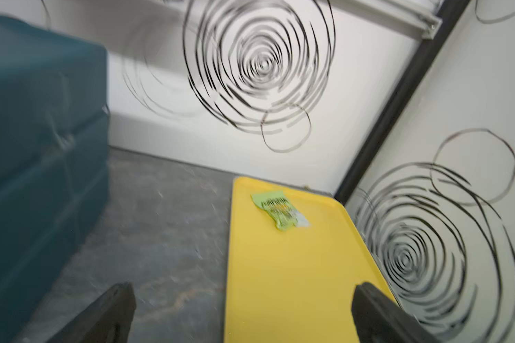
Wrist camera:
The yellow tray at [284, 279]: left or right of the hand? Reply in plain English.

Should be right.

How far forward is the yellow tray, measured from the fingertips along where the gripper points? Roughly is fine. Reply in plain English.

About 18 cm, forward only.

In the camera on the hand, the drawer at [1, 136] is how much up or down from the gripper center line? Roughly is fine. Reply in plain English.

The drawer is 3 cm up.

is the drawer more right than the gripper fingers
Yes or no?

no

Along the approach direction, how far is the drawer past the fingertips? Roughly is fine. Reply in plain English.

8 cm in the pointing direction.

